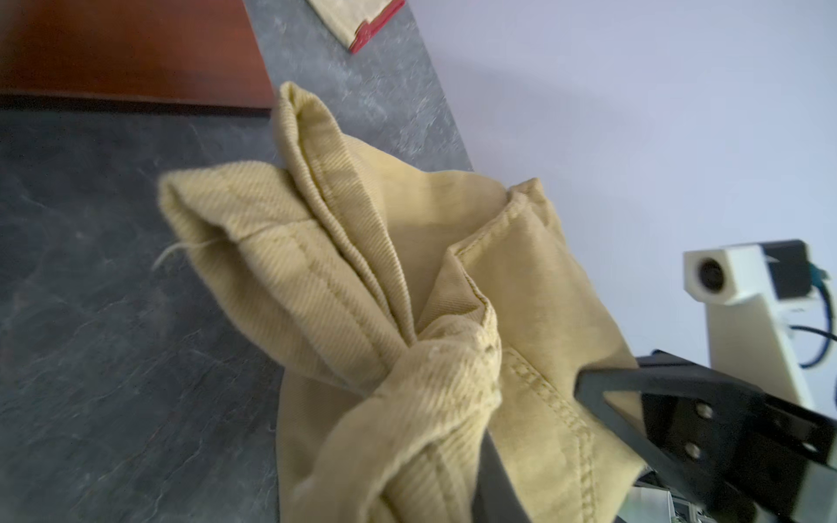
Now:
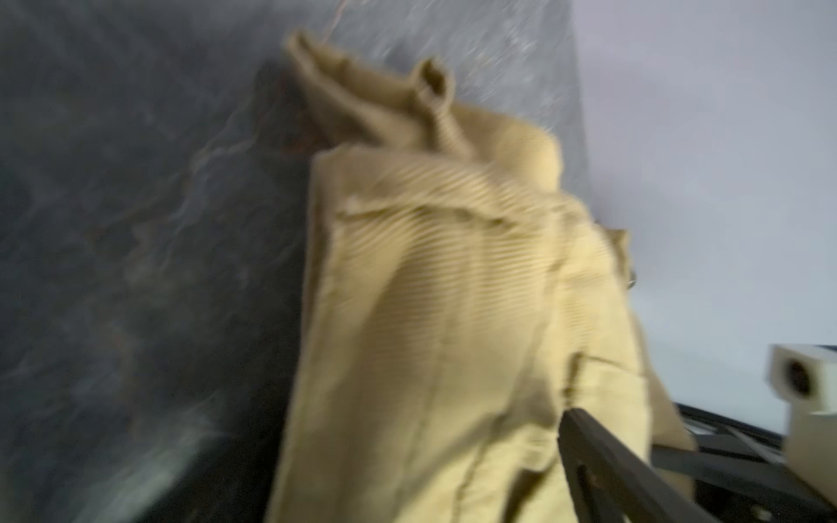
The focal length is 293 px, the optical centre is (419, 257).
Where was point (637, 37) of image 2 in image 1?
[508, 139]
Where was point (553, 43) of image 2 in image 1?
[442, 148]
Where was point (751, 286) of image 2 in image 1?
[644, 307]
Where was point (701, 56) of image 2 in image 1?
[550, 148]
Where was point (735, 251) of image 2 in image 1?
[622, 279]
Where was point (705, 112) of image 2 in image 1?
[565, 182]
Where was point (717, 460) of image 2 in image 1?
moved
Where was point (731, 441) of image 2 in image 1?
moved
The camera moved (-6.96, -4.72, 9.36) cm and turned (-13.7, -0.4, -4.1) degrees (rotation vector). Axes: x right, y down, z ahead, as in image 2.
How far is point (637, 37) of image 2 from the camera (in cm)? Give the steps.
Match in image 1: (508, 139)
Lens distortion: small, but non-square pixels can throw off triangulation
Depth by eye ≈ 29.9 cm
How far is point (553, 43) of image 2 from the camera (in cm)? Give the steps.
Match in image 1: (442, 148)
Lens distortion: small, but non-square pixels can throw off triangulation
Depth by eye ≈ 25.3 cm
